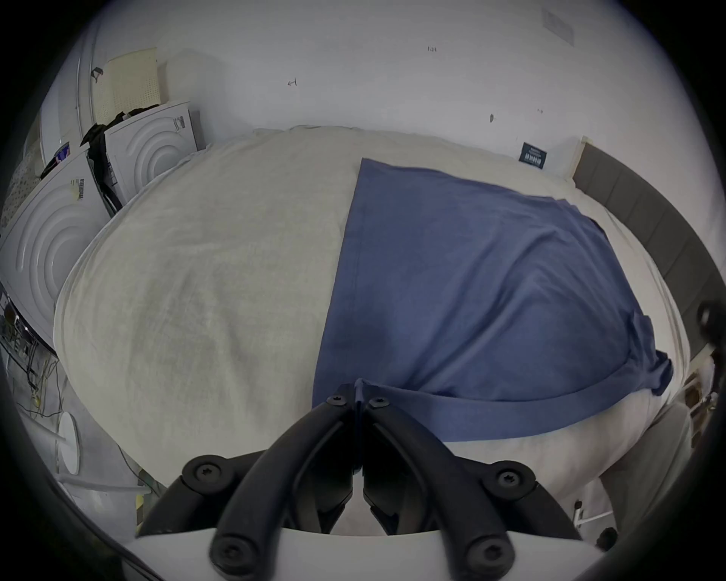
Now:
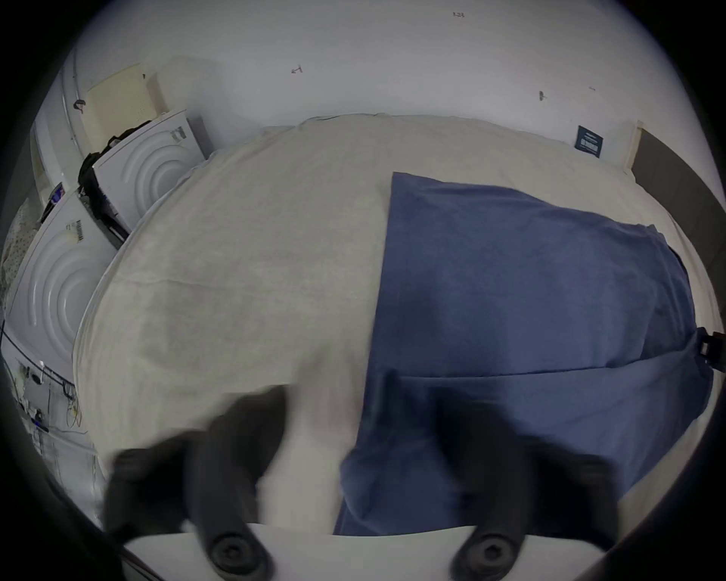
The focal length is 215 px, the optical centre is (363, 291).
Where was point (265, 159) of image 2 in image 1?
[266, 149]
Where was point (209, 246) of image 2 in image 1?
[235, 189]
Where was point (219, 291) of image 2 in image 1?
[250, 205]
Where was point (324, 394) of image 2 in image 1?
[324, 233]
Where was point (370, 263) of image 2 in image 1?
[347, 192]
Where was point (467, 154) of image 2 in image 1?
[414, 155]
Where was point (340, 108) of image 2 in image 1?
[323, 120]
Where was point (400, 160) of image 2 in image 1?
[367, 155]
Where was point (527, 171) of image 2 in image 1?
[456, 166]
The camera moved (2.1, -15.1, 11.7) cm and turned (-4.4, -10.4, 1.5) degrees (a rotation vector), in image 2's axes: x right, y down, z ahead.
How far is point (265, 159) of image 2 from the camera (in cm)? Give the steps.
Match in image 1: (266, 149)
Lens distortion: too large to triangulate
Estimated depth ~ 41.3 cm
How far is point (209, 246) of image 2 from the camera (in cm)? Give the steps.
Match in image 1: (235, 189)
Lens distortion: too large to triangulate
Estimated depth ~ 23.3 cm
